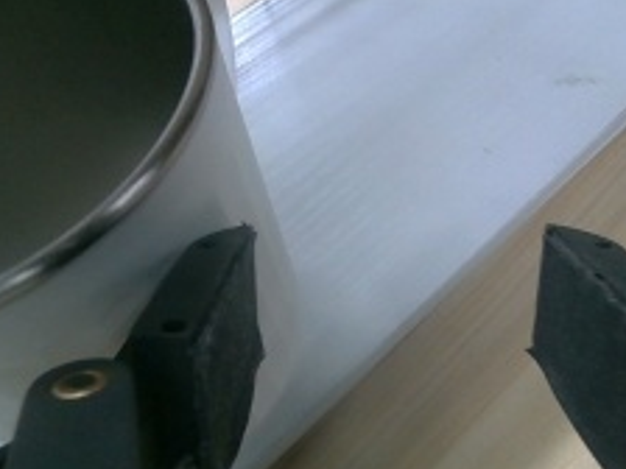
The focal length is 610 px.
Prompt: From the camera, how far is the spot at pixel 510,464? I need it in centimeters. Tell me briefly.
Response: The spot at pixel 510,464 sits about 16.4 centimetres away.

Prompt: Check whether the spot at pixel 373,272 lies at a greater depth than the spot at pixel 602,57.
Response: No

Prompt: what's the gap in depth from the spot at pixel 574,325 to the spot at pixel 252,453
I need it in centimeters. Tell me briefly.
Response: The spot at pixel 252,453 is farther by 7.6 centimetres.

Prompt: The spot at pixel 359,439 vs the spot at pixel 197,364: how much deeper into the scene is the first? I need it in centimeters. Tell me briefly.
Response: 10.2 centimetres, approximately.

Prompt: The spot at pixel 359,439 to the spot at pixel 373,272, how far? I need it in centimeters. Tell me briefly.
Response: Somewhere around 4.9 centimetres.

